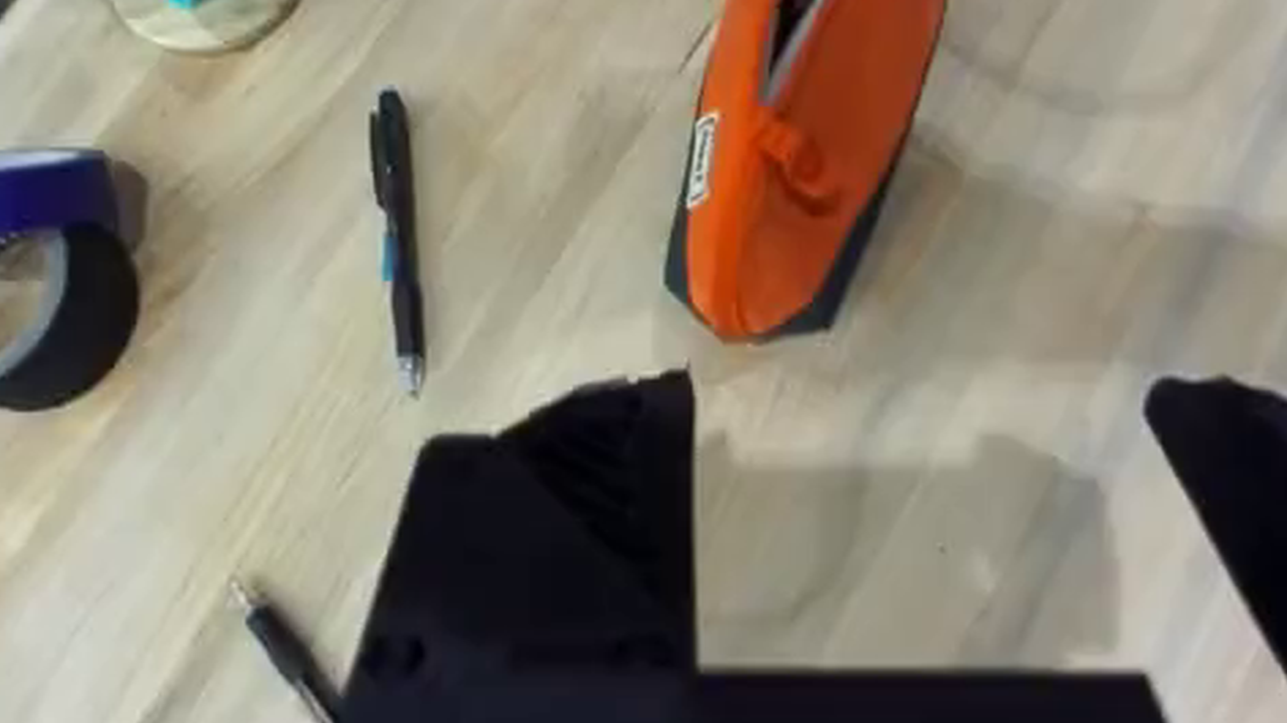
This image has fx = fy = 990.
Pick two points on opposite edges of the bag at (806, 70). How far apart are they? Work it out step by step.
Physical size ≈ 8.5 cm
Edges: (713, 39), (915, 107)
Size in pixels = √((915 - 713)² + (107 - 39)²) = 213 px
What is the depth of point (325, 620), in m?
0.416
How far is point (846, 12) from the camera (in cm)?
35.9
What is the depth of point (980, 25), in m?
0.453
